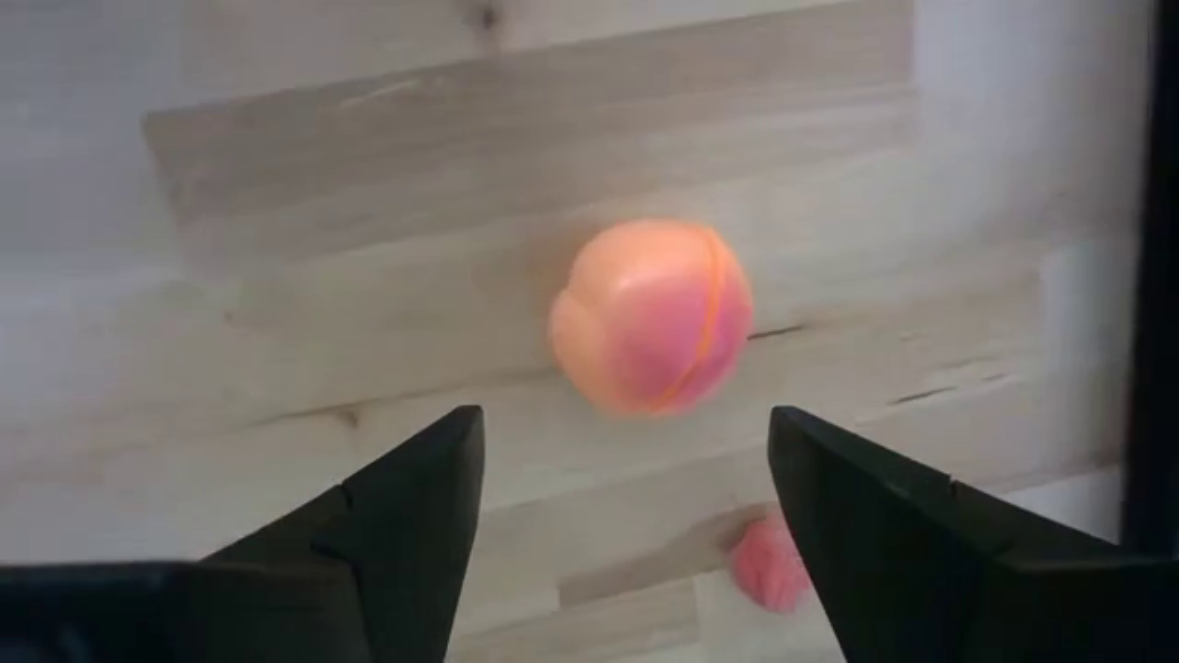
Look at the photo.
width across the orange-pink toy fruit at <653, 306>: 5.0 centimetres.
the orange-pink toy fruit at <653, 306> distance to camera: 13.8 centimetres.
